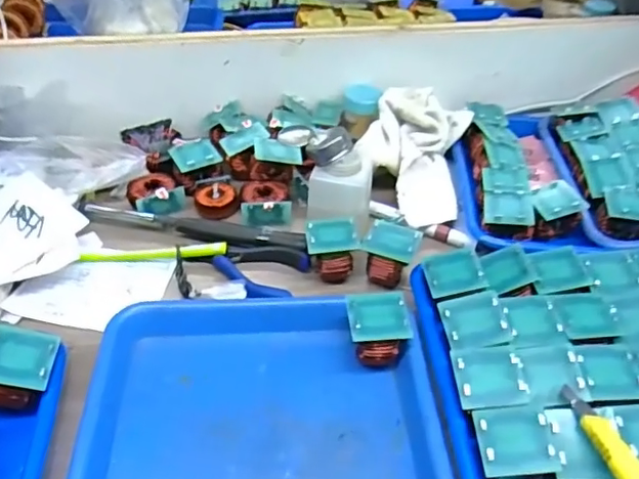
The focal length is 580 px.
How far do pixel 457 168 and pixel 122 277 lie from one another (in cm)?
37.5

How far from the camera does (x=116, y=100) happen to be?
2.171 feet

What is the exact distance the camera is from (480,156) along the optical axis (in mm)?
669

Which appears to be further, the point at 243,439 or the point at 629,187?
the point at 629,187

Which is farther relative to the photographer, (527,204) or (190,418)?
(527,204)

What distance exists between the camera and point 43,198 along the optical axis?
1.815 feet

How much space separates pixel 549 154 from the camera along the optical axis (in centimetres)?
69.8

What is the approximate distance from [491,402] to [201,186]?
37.6 centimetres

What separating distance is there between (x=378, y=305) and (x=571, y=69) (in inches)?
18.86

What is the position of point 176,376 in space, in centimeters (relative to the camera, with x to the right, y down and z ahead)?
(-11.2, 10.7, 45.1)

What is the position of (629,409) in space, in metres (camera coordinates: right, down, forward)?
(0.211, 0.116, 0.393)

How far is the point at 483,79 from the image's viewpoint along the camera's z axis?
2.391ft

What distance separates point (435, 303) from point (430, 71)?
0.357 m

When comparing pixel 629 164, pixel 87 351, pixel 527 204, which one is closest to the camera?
pixel 87 351

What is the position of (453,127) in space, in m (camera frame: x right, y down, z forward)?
(0.157, -0.132, 0.678)

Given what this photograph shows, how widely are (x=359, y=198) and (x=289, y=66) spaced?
21.4 cm

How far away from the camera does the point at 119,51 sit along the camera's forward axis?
645 millimetres

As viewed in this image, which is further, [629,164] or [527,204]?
[629,164]

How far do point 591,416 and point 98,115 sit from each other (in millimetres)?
578

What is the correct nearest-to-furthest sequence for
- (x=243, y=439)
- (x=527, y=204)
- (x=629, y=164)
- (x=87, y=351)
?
(x=243, y=439) → (x=87, y=351) → (x=527, y=204) → (x=629, y=164)

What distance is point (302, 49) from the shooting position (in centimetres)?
66.0

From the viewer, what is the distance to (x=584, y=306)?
466 millimetres

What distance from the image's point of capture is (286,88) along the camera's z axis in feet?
2.246
